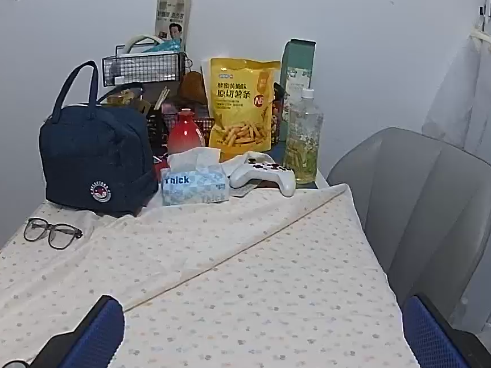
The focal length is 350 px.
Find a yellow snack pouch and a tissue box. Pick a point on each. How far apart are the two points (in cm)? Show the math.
Yellow snack pouch: pixel (240, 85), depth ≈ 97.0 cm
Tissue box: pixel (199, 185), depth ≈ 70.0 cm
Gap in the image plane ≈ 30.8 cm
Depth gap = 97.0 - 70.0 = 27.0 cm
Straight-line distance = √(gap in the image plane² + depth gap²) = √(30.8² + 27.0²) = 41.0 cm
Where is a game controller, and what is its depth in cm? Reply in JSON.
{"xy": [254, 170], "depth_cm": 81.4}
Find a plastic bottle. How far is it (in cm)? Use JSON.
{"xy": [304, 128], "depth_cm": 81.8}
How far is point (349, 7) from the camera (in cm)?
107.6
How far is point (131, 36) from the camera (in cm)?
105.9
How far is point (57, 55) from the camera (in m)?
1.05
